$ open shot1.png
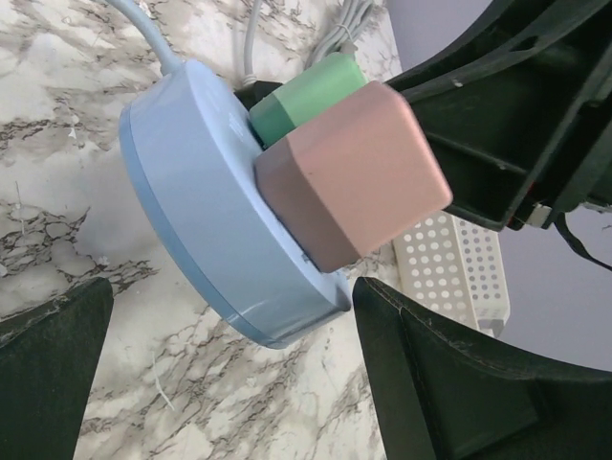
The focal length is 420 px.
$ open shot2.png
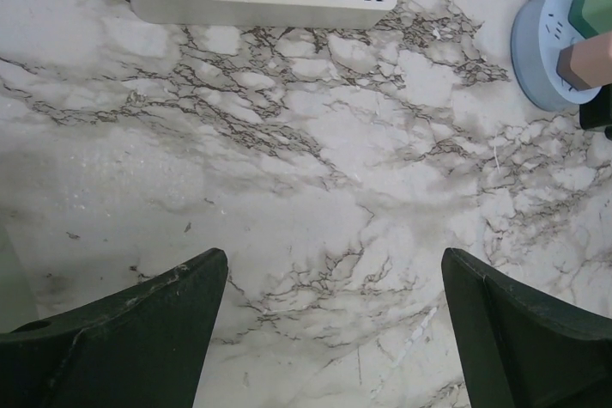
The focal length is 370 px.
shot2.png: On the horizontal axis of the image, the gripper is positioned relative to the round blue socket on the left.
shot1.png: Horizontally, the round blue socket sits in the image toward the left.
